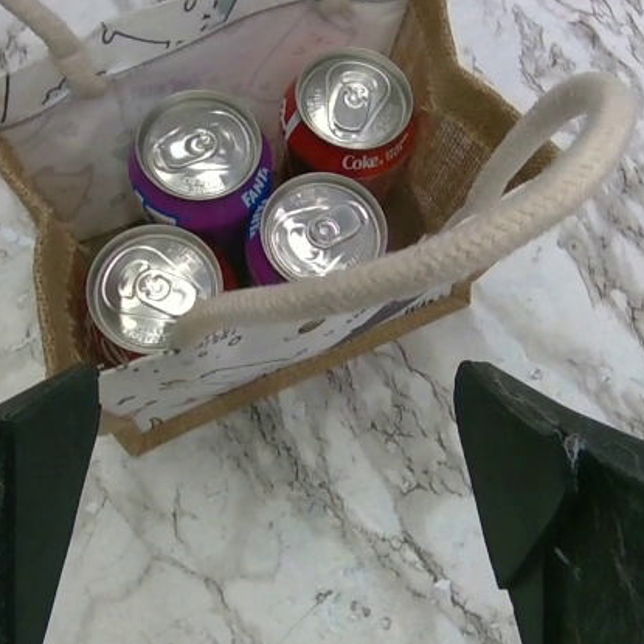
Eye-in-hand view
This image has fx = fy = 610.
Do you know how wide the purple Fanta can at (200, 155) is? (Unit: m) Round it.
0.06 metres.
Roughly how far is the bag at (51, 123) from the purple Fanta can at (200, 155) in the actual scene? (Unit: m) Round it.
0.06 metres.
